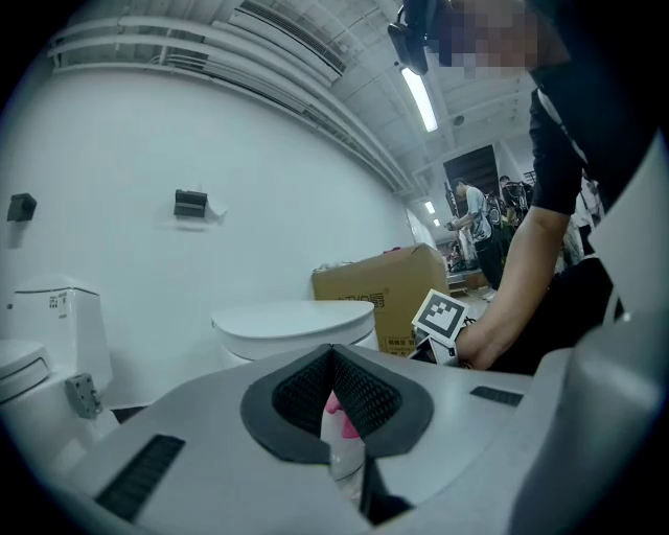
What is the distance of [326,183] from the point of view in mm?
1577

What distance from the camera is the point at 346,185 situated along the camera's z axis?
187.2cm

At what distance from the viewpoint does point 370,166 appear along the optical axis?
2.672m

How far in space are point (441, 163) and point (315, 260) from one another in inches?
137.65

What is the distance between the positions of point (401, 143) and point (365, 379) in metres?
3.480

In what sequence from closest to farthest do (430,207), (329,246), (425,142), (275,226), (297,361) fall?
1. (297,361)
2. (275,226)
3. (329,246)
4. (425,142)
5. (430,207)

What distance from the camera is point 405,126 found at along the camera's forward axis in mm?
1957

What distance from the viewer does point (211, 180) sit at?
74.9 cm

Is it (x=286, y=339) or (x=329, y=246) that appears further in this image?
(x=329, y=246)

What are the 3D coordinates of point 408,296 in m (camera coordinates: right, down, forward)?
(0.354, 0.138, 0.689)

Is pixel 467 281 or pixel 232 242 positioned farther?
pixel 467 281

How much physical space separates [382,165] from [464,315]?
3.111m

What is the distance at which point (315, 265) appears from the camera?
122.4 cm

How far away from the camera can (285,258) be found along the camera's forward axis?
41.16 inches

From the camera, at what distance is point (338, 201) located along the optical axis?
5.428ft

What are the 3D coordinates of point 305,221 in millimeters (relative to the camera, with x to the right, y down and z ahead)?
(-215, -374, 1248)

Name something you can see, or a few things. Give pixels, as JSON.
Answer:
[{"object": "pink cloth", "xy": [350, 428]}]

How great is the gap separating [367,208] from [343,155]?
889mm
